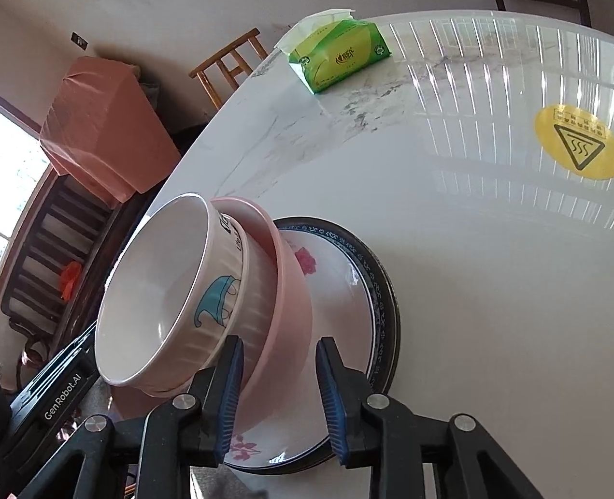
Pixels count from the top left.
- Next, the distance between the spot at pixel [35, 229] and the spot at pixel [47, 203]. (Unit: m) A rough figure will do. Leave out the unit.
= 0.3
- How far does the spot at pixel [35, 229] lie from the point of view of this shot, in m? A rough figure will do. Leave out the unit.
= 1.8
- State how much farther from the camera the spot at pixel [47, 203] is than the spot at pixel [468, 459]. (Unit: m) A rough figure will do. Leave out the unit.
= 1.8
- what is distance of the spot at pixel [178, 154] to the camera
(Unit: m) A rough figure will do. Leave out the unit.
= 2.0
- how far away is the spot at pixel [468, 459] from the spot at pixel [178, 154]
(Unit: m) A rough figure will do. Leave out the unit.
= 2.4
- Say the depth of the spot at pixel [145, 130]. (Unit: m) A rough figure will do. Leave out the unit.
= 1.8
